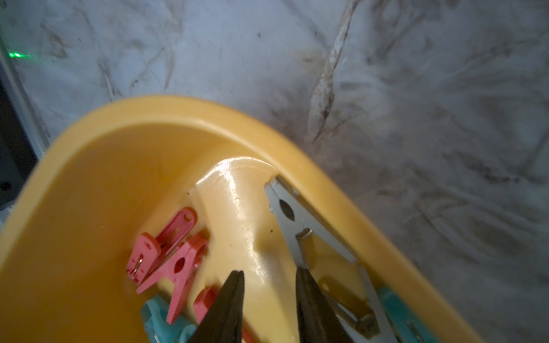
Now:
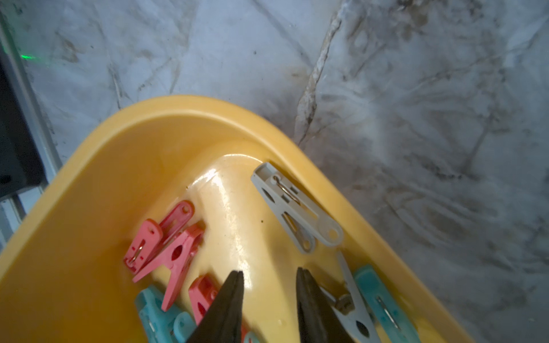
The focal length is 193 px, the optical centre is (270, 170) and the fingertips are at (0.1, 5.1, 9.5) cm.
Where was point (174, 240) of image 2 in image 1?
[176, 252]
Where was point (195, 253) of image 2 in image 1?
[199, 264]
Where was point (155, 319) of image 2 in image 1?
[160, 332]
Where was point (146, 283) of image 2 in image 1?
[150, 294]
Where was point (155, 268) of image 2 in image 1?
[159, 280]
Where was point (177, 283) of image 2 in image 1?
[182, 296]
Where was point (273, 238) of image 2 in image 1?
[284, 250]
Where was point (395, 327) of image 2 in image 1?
out of view
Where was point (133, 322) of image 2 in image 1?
[139, 334]
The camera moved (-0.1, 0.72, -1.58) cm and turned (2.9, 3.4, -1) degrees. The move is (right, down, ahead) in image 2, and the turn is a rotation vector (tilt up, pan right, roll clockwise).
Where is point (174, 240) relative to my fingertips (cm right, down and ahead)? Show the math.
Match in image 1: (176, 252)
Lens distortion: small
Without the rotation = (176, 252) rotated by (-2.9, -3.4, 1) degrees = (157, 265)
Shift in y = 265 − 240 = 25 px
Pixels from centre = 265 − 170 = 95 px
Depth = (focal length × move down − pixels from centre × move ahead) ÷ shift = (193 × 0.72 − 95 × (-1.58)) ÷ 25 = (138.96 − (-150.1)) ÷ 25 = 289.06 ÷ 25 = 11.6 cm
Right of the camera ≈ -5.8 cm
Down from the camera ≈ 3.9 cm
Offset = (right, down, depth) − fingertips = (-5.8, 3.9, 11.6) − (0.1, 5.1, 9.5) = (-5.9, -1.2, 2.1) cm
Between the fingers? no
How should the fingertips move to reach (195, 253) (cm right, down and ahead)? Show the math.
Match in image 1: (199, 264)
Lens distortion: small
Without the rotation = (199, 264) rotated by (-2.9, -3.4, 1) degrees = (182, 278)
Shift in y = 278 − 253 = 25 px
Pixels from centre = 278 − 170 = 108 px
Depth = (focal length × move down − pixels from centre × move ahead) ÷ shift = (193 × 0.72 − 108 × (-1.58)) ÷ 25 = (138.96 − (-170.64)) ÷ 25 = 309.6 ÷ 25 = 12.4 cm
Right of the camera ≈ -4.9 cm
Down from the camera ≈ 5.0 cm
Offset = (right, down, depth) − fingertips = (-4.9, 5.0, 12.4) − (0.1, 5.1, 9.5) = (-5.0, -0.1, 2.9) cm
Between the fingers? no
